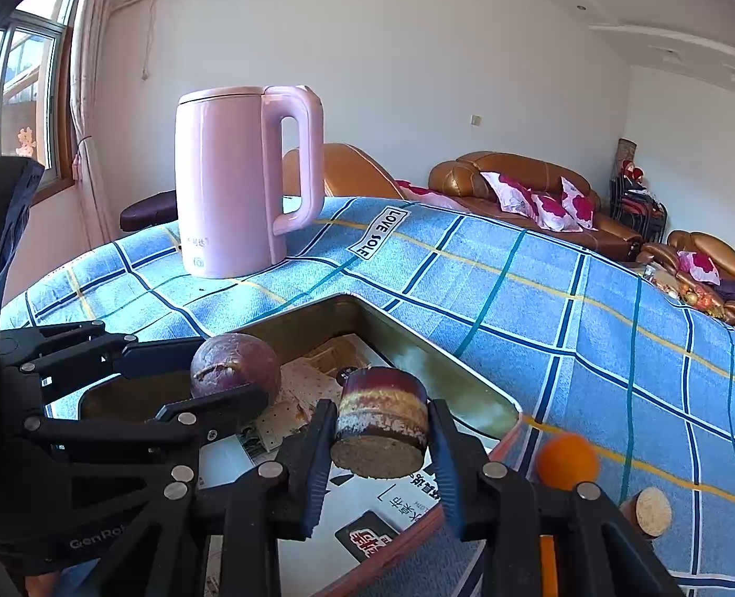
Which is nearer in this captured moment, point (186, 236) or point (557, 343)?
point (557, 343)

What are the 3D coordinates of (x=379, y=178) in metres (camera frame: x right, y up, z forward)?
(0.042, 0.436, 1.111)

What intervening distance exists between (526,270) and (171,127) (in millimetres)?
2254

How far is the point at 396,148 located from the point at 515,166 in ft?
3.383

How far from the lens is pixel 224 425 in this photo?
11.3cm

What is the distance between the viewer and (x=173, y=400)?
17.1cm

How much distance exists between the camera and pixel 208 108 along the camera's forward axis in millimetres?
261

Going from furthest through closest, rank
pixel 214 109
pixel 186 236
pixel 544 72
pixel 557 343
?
pixel 544 72 → pixel 186 236 → pixel 214 109 → pixel 557 343

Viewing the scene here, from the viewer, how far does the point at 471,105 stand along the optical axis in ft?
7.307

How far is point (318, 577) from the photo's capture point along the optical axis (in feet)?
0.330

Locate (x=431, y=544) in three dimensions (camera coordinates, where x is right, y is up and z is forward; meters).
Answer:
(0.030, -0.116, 0.118)

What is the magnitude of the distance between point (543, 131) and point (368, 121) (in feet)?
5.884

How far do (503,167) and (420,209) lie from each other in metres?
2.372

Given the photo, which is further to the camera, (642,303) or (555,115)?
(555,115)

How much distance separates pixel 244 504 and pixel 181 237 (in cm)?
37.2

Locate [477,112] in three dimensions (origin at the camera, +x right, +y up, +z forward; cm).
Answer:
(90.0, 159.0, 227.7)

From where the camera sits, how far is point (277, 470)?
0.071 metres

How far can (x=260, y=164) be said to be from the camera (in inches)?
12.25

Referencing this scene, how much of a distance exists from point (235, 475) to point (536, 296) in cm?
29.6

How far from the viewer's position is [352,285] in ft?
1.052

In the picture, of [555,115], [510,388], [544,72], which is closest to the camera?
[510,388]

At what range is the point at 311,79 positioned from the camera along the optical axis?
1.807 meters
